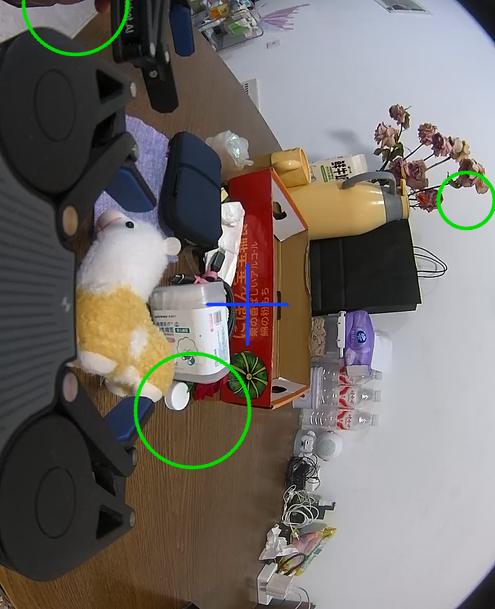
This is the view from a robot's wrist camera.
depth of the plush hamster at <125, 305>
It's about 16.3 cm away.
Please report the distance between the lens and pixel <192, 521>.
Looks like 28.6 cm.
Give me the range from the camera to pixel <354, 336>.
61.1 cm.
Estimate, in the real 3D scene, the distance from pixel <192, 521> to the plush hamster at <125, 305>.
It comes to 30.5 cm.
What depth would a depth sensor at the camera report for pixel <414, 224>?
Its depth is about 68.9 cm.
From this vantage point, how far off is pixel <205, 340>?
I'd say 22.7 cm.
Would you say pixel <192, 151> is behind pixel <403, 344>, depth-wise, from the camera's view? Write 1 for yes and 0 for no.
0
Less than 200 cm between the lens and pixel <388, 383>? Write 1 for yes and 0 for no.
1
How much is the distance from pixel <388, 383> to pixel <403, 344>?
My estimate is 11.6 cm.
